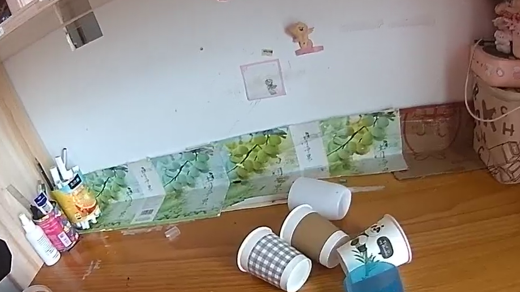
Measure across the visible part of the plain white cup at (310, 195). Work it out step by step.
True size: about 10.0 cm
Edges: (290, 190), (349, 205)
Size in pixels = sqrt((349 - 290)^2 + (205 - 190)^2) = 61 px
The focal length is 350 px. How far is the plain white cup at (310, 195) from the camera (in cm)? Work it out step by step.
Distance from the camera = focal length * true size / size in pixels = 350 * 10.0 / 61 = 57.4 cm
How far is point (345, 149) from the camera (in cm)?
65.3
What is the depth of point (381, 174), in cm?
61.1
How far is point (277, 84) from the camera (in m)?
0.606
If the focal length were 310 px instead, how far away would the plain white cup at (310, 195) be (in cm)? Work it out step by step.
Distance from the camera = focal length * true size / size in pixels = 310 * 10.0 / 61 = 50.8 cm
